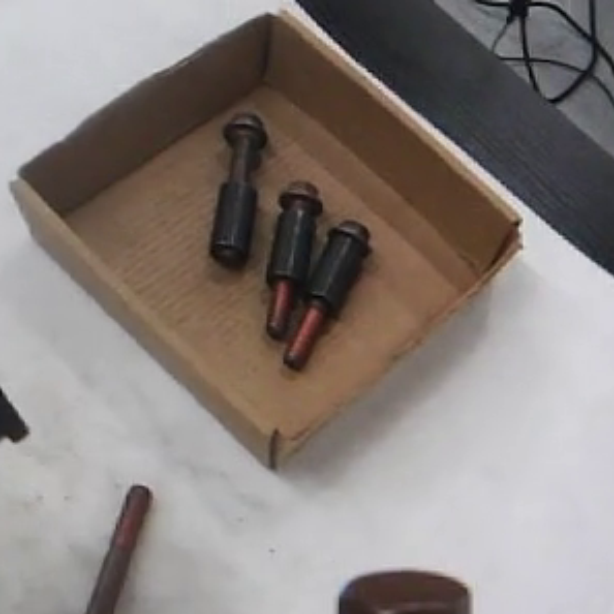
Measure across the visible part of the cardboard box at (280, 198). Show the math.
Physical size ≈ 15.7 cm
Edges: (139, 341), (387, 92)
Size in pixels = √((387 − 139)² + (341 − 92)²) = 351 px
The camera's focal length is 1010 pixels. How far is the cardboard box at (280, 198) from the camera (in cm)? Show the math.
Distance = focal length × physical size / size in pixels = 1010 × 15.7 / 351 = 45.2 cm
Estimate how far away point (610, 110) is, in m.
1.499
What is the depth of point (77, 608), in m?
0.392
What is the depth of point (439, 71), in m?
0.514
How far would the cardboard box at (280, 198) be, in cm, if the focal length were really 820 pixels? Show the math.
Distance = focal length × physical size / size in pixels = 820 × 15.7 / 351 = 36.7 cm
